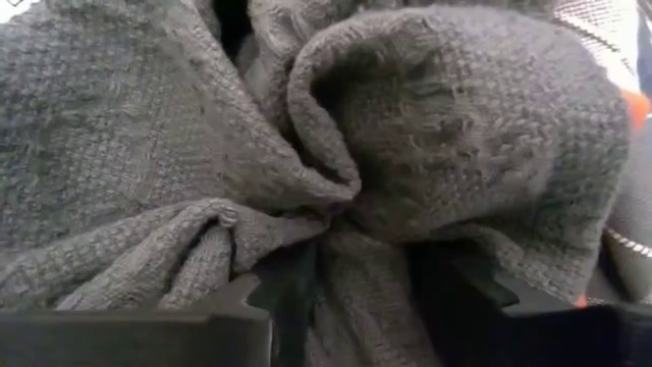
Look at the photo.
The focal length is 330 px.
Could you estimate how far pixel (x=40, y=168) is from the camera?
0.090 meters
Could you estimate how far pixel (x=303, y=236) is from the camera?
0.085 meters
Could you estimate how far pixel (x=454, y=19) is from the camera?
0.068 meters
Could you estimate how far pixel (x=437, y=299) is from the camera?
0.088 meters
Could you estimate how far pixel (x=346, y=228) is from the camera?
0.093 meters
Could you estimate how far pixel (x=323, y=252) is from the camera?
0.094 meters
